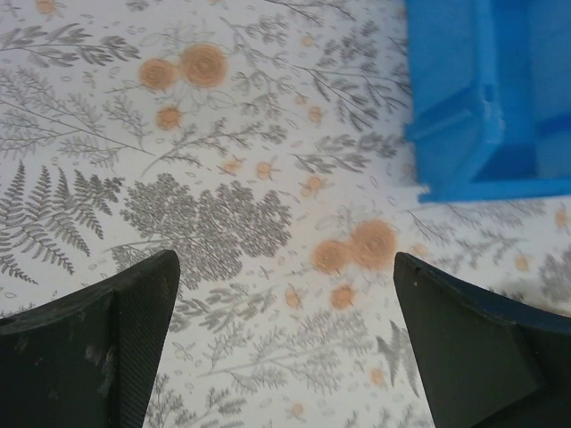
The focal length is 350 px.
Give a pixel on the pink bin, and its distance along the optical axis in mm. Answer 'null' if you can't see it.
null

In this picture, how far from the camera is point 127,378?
98 millimetres.

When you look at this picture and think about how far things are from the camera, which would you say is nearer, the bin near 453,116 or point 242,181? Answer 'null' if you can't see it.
The bin near 453,116.

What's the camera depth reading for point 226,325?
306 millimetres.

